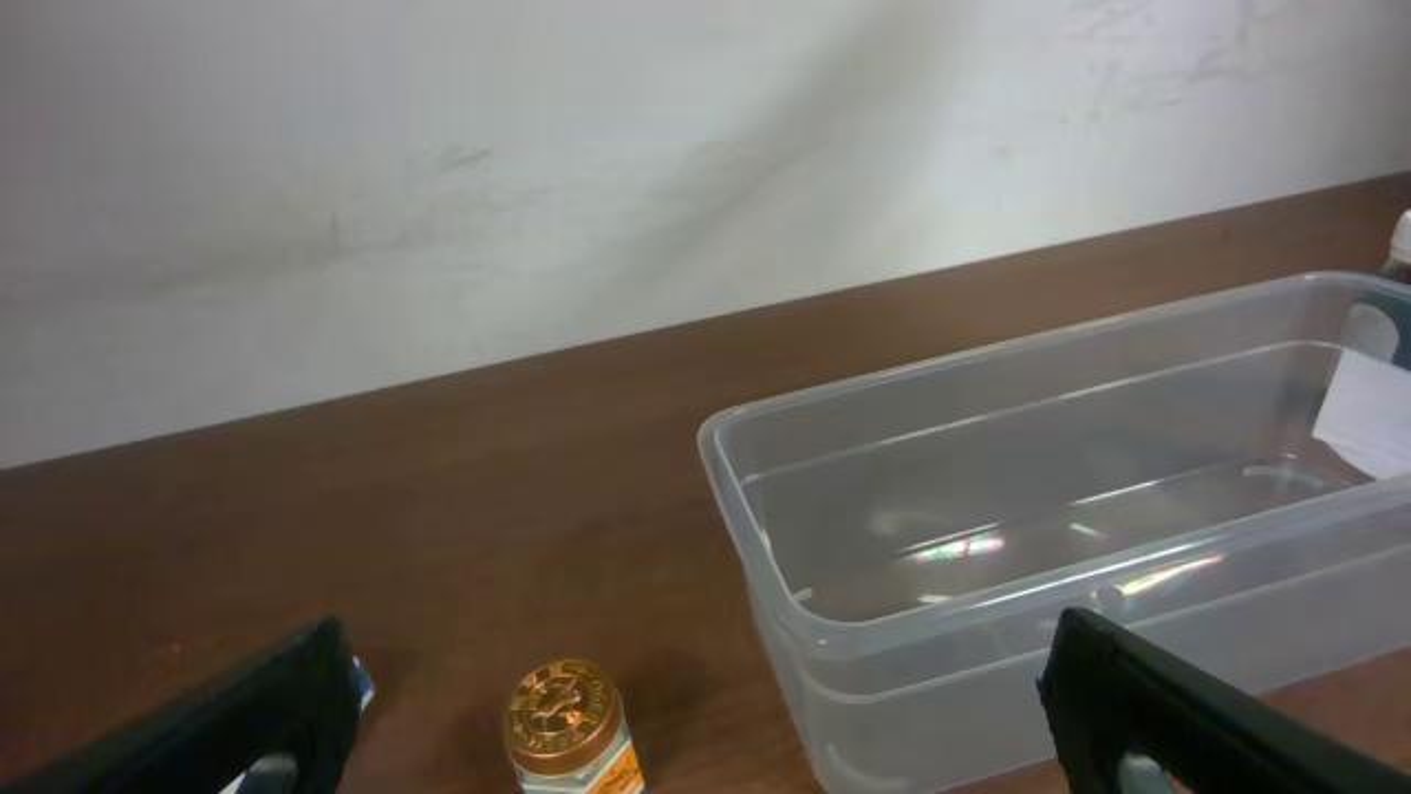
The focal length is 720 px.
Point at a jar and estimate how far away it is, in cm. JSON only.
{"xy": [569, 724], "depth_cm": 23.2}
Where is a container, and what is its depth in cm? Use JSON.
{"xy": [927, 402], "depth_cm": 31.3}
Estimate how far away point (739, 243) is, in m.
0.62
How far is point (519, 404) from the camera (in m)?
0.55
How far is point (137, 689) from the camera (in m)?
0.34
